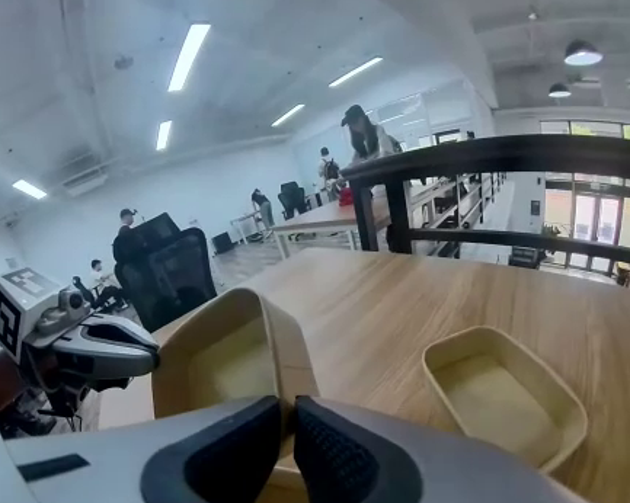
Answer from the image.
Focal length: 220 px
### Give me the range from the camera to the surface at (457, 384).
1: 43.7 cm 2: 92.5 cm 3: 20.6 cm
3

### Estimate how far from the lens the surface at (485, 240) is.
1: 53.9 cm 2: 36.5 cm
1

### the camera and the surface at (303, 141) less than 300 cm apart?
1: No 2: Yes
1

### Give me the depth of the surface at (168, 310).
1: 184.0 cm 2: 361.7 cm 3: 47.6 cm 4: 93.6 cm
4

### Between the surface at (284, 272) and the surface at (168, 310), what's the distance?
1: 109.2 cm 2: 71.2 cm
2

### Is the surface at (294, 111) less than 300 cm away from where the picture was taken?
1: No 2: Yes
1

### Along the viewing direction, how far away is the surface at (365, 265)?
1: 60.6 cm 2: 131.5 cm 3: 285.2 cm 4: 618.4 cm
1

